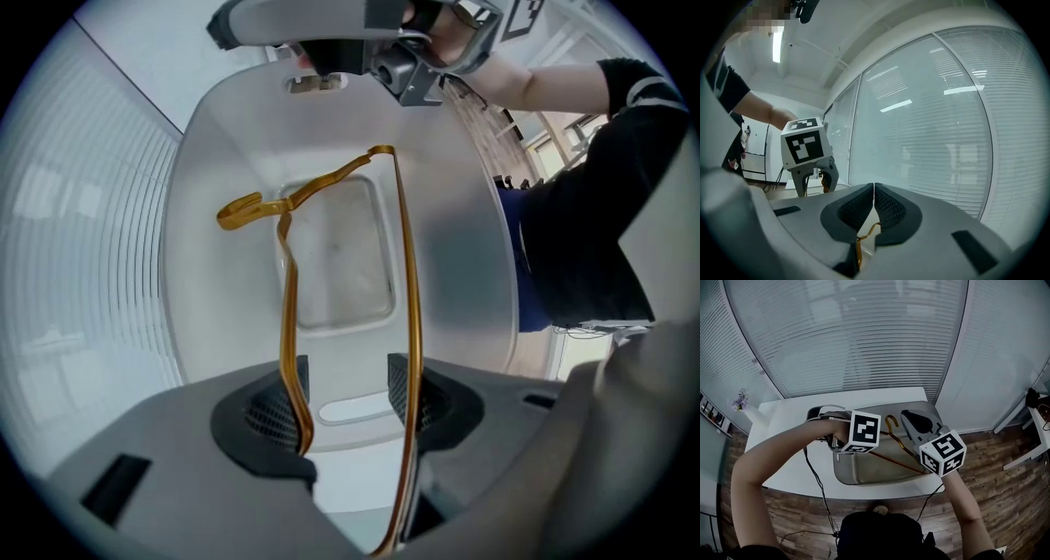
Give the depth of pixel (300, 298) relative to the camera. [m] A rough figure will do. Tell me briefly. Estimated at 0.34 m.
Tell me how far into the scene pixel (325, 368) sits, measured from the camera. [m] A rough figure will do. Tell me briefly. Depth: 0.34 m.
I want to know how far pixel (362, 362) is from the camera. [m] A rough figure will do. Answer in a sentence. It's 0.34 m away.
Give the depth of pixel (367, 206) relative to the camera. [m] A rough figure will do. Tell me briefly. Roughly 0.35 m from the viewpoint.
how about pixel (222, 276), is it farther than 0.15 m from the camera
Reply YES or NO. YES
